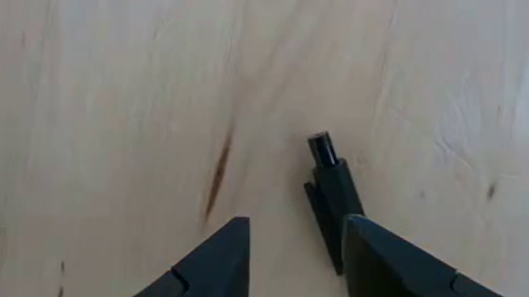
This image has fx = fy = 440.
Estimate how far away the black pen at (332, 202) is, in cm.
14.3
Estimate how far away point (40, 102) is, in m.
0.122
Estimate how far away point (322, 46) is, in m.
0.140
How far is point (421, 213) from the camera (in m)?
0.151
